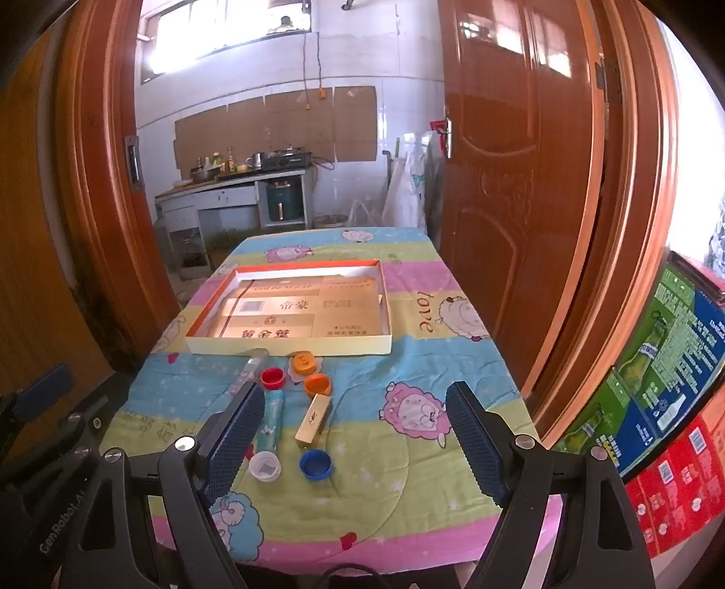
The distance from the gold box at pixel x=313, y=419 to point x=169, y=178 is 276.6 cm.
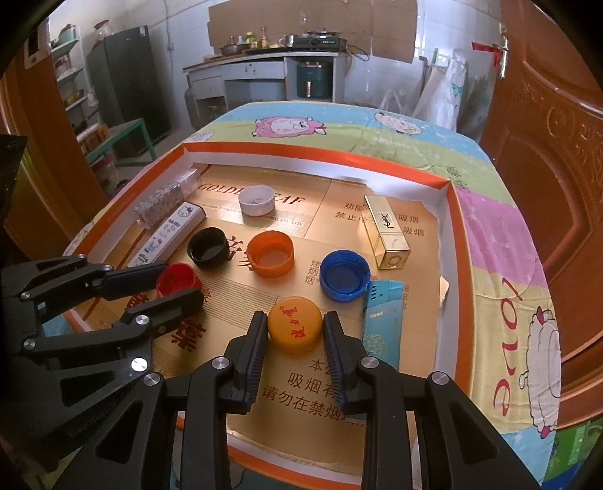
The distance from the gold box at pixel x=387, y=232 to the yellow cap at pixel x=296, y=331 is 8.5 cm.
